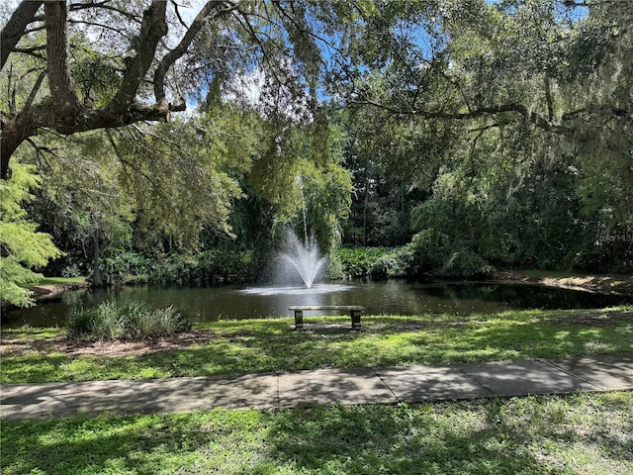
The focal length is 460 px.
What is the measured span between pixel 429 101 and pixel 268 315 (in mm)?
8241

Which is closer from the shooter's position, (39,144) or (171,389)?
(171,389)

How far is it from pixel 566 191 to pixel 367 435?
25863mm

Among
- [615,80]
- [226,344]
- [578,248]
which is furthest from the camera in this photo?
[578,248]

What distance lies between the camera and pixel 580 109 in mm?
9500

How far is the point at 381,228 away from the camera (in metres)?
42.0

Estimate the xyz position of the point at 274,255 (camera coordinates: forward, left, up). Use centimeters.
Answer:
(2745, 253, -110)

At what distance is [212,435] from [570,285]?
23498mm

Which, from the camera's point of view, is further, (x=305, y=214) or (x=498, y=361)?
(x=305, y=214)

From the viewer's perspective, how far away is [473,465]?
10.1 ft

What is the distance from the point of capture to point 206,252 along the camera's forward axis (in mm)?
30000

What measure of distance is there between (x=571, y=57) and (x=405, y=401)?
7081mm

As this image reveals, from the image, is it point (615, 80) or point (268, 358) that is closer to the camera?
point (268, 358)

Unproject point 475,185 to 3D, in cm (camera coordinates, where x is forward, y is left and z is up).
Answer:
(2311, -804, 263)

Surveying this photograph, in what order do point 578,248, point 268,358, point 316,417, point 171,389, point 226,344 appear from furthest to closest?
point 578,248, point 226,344, point 268,358, point 171,389, point 316,417

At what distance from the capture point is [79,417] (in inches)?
160

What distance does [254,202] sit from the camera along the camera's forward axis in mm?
30062

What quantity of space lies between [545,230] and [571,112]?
61.8 ft

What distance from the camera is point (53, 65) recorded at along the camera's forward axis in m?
5.45

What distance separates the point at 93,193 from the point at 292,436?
10023mm

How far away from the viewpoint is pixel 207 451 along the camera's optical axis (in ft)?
11.0

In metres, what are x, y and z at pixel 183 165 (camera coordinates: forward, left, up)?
(9.88, 2.88, 1.55)

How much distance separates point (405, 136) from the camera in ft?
33.4
